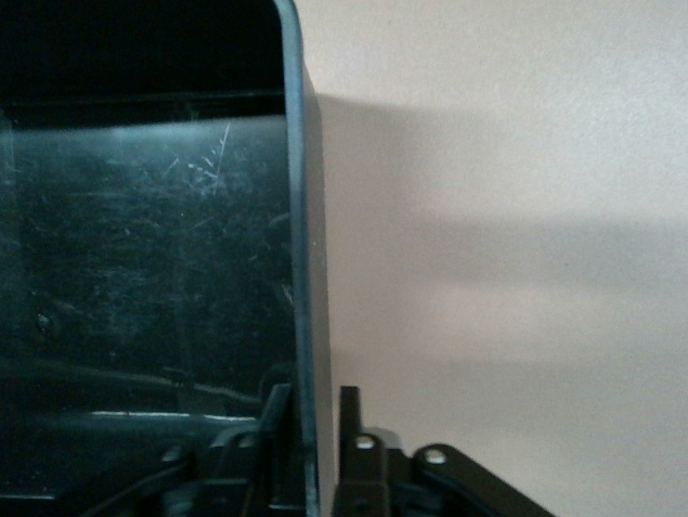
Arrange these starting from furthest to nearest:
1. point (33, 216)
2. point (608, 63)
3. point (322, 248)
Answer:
point (33, 216)
point (608, 63)
point (322, 248)

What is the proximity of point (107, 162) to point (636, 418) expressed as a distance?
292mm

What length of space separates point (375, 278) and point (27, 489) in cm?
21.6

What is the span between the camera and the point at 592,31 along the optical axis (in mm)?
179

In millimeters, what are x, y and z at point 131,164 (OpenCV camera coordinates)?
(-100, -44, 197)

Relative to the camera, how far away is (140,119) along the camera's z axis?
0.638ft

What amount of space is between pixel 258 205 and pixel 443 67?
0.104 meters

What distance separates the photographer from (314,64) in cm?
19.1

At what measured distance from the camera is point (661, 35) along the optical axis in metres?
0.177

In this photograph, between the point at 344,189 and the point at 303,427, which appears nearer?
the point at 303,427

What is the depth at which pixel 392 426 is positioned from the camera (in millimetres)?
222

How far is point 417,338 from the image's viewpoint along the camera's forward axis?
212mm

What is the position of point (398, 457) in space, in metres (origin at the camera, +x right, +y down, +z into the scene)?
(0.015, 0.057, 0.119)

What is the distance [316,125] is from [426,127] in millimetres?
82

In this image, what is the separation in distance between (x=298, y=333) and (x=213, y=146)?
123 mm

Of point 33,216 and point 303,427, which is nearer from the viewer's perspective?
point 303,427

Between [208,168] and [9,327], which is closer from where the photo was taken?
[208,168]

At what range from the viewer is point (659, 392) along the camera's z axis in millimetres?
208

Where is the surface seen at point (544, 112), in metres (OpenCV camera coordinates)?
(0.090, -0.066, 0.187)

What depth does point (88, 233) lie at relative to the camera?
0.205 metres

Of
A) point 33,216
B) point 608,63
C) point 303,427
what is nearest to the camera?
point 303,427

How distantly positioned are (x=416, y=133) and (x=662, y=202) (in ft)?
0.385

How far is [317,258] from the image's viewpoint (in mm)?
130
